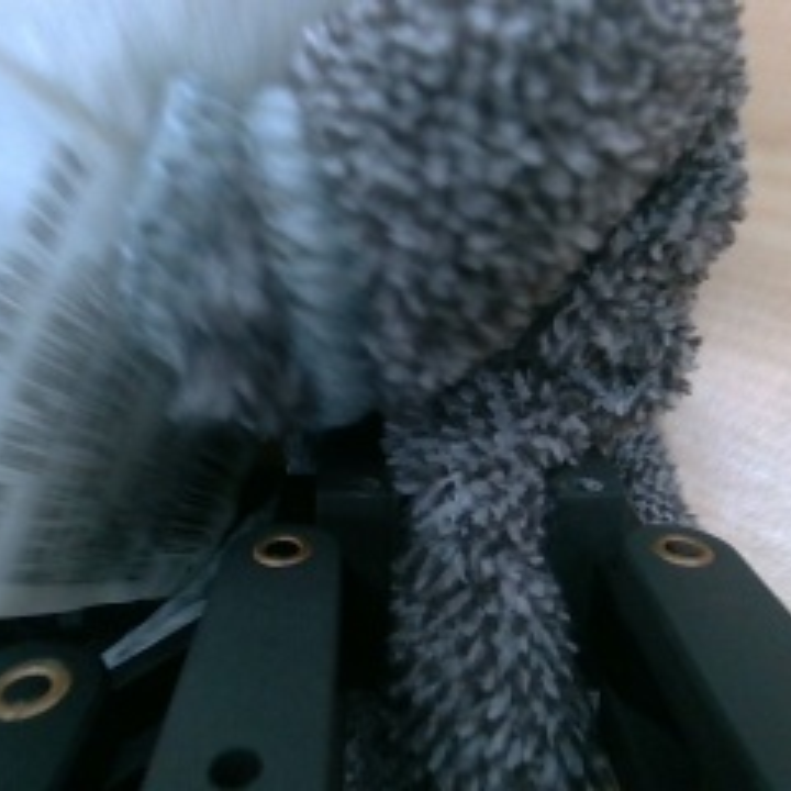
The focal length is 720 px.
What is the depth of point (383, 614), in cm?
7.6
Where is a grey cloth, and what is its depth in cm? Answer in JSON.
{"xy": [515, 156], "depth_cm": 7.0}
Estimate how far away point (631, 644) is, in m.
0.069
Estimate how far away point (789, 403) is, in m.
0.117
